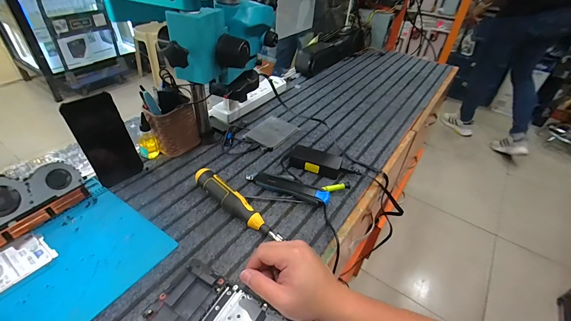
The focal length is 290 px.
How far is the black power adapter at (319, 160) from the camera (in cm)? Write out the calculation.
Opposite edges: (290, 153), (340, 169)
Actual size parallel to the image plane: about 11.2 cm
Apparent size = sqrt((340 - 290)^2 + (169 - 153)^2) = 52 px
Distance from the camera = focal length * actual size / apparent size = 290 * 11.2 / 52 = 62.5 cm
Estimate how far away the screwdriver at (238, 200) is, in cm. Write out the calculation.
Opposite edges: (196, 171), (280, 241)
Actual size parallel to the image plane: about 19.2 cm
Apparent size = sqrt((280 - 196)^2 + (241 - 171)^2) = 109 px
Distance from the camera = focal length * actual size / apparent size = 290 * 19.2 / 109 = 51.1 cm
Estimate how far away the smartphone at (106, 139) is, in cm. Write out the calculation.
Opposite edges: (82, 98), (125, 180)
Actual size parallel to the image plane: about 17.2 cm
Apparent size = sqrt((125 - 82)^2 + (180 - 98)^2) = 93 px
Distance from the camera = focal length * actual size / apparent size = 290 * 17.2 / 93 = 53.6 cm
